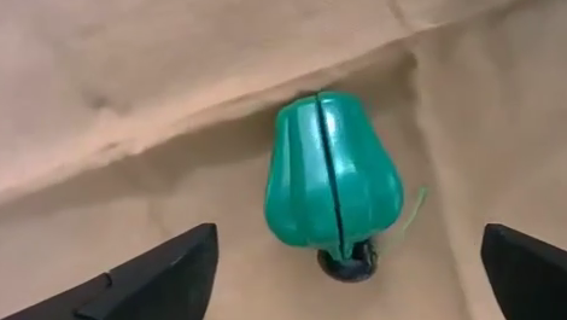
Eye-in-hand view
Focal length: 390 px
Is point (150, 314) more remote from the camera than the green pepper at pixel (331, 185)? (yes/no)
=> No
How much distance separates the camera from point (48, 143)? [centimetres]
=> It's 15.6 cm away.
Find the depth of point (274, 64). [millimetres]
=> 149 mm or so.
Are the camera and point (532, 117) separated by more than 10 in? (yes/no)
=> No
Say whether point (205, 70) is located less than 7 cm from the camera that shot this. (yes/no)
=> No
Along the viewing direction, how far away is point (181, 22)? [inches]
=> The depth is 5.7 in.
